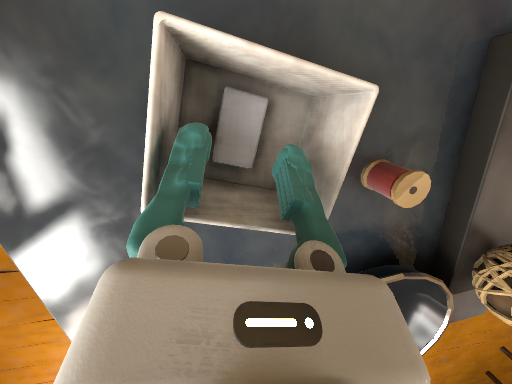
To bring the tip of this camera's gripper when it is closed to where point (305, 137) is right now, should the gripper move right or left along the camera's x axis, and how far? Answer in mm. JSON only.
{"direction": "right", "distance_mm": 45}

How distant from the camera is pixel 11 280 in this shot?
70.4 cm

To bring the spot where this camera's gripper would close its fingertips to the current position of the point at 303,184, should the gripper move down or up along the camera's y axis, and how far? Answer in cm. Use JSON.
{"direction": "down", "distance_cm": 1.9}

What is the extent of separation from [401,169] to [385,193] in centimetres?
2.2

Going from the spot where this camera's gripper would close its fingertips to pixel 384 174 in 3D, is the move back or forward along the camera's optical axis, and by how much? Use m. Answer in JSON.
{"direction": "forward", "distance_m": 0.053}

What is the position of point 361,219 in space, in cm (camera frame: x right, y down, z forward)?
(10.7, 2.8, 21.7)

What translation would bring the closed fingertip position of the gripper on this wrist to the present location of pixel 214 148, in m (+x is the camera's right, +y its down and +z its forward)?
(-0.022, -0.008, 0.027)

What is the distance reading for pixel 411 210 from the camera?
0.734 ft

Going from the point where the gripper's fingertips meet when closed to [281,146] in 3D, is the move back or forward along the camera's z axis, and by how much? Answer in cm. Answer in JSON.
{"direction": "forward", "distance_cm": 5.1}

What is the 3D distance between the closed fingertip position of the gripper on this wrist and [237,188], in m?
0.050

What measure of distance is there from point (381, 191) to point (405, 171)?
23 mm

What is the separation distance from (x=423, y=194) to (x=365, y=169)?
4.7cm

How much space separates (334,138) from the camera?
12.7 centimetres

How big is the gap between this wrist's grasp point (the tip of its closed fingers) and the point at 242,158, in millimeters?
32

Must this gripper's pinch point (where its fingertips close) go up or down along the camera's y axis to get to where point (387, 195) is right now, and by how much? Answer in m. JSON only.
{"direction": "down", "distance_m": 0.025}

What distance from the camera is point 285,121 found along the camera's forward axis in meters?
0.165

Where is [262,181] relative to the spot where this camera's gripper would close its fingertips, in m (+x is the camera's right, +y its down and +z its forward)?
(0.012, 0.014, 0.059)

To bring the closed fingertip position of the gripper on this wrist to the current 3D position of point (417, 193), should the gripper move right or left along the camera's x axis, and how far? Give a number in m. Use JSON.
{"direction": "right", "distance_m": 0.130}

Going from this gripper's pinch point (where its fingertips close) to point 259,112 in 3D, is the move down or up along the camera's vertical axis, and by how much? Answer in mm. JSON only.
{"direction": "up", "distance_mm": 31}

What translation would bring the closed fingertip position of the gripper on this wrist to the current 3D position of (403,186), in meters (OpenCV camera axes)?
(0.116, 0.018, 0.038)
